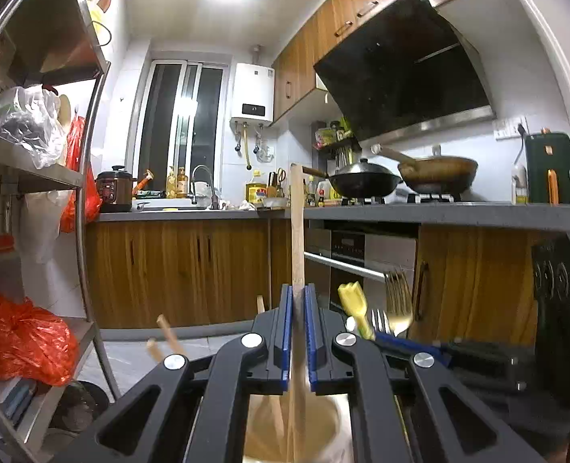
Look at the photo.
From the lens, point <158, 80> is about 174.1 centimeters away.
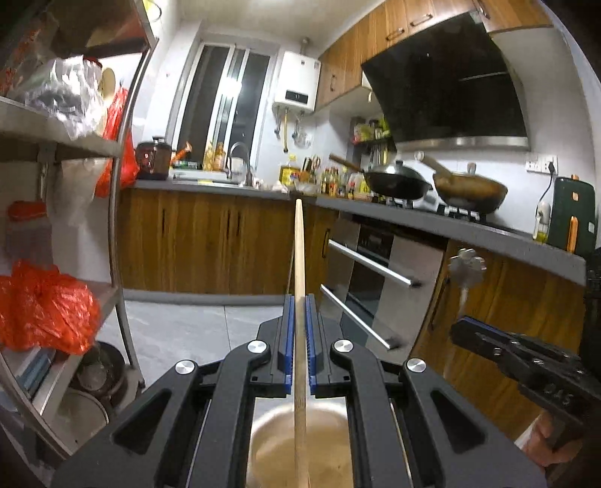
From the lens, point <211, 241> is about 132.8 centimeters away.
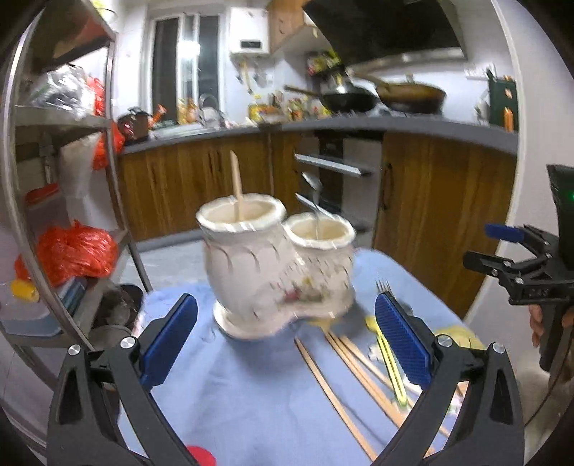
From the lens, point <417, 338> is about 6.6 centimeters away.
